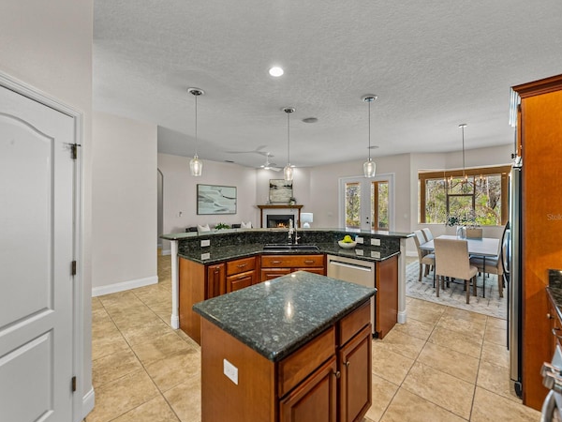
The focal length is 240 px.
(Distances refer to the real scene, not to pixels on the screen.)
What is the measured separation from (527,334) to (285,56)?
2900 mm

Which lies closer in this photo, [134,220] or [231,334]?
[231,334]

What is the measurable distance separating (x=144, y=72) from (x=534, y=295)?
385 centimetres

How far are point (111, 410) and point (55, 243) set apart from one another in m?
1.24

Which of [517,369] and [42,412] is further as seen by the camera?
[517,369]

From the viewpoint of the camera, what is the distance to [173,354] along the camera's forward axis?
2.36m

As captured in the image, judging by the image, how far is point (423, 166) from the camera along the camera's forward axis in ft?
21.6

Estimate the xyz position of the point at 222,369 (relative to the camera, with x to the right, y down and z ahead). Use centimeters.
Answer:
(-27, 74, 112)

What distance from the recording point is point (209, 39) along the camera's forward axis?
2073 millimetres

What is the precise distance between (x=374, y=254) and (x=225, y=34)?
2.56 meters

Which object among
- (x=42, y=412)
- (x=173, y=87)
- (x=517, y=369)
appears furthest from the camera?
(x=173, y=87)

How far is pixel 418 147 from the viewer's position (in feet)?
19.5

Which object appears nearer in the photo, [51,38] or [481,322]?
[51,38]

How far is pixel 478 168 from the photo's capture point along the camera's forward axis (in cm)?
610

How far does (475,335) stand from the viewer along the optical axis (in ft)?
8.72

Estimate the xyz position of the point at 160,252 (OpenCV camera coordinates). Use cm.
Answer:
(-375, 131, 763)

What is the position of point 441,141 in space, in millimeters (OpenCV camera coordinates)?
(3481, -1503, 5307)

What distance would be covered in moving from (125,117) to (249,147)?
2.63 meters

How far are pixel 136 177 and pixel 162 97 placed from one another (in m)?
1.55

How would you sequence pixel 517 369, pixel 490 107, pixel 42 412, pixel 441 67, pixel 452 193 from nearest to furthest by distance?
pixel 42 412
pixel 517 369
pixel 441 67
pixel 490 107
pixel 452 193

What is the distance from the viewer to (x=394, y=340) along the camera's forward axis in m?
2.58

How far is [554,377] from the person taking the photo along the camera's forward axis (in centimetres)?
72

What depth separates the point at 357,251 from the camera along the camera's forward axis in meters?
2.99
